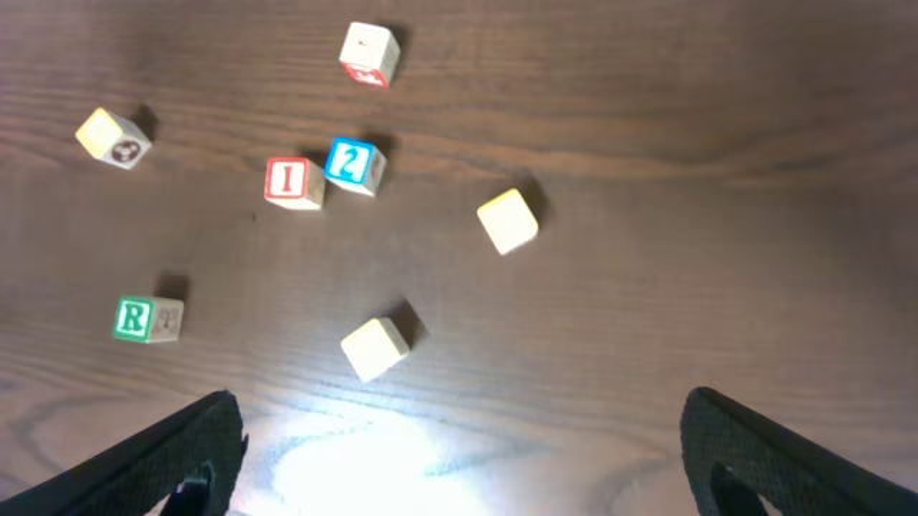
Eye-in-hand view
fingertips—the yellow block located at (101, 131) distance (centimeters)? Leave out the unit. 39.4
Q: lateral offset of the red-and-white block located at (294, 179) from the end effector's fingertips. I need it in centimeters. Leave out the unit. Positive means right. -11.2
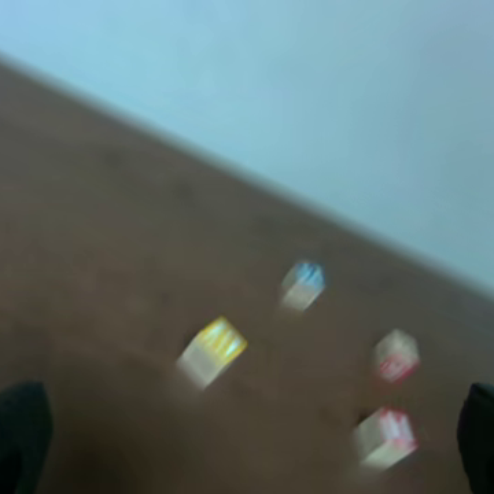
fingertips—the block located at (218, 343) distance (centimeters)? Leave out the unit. 23.6
